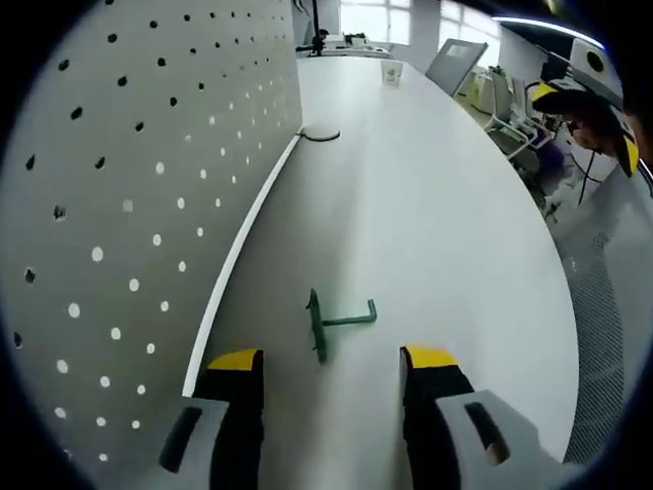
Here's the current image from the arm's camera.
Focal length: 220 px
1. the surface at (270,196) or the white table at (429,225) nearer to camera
the white table at (429,225)
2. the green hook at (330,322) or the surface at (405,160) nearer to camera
the green hook at (330,322)
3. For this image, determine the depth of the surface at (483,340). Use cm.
11.6 centimeters
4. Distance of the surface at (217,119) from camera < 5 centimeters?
no
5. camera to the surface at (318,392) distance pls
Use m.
0.109 meters
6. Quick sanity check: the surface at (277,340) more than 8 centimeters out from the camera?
yes
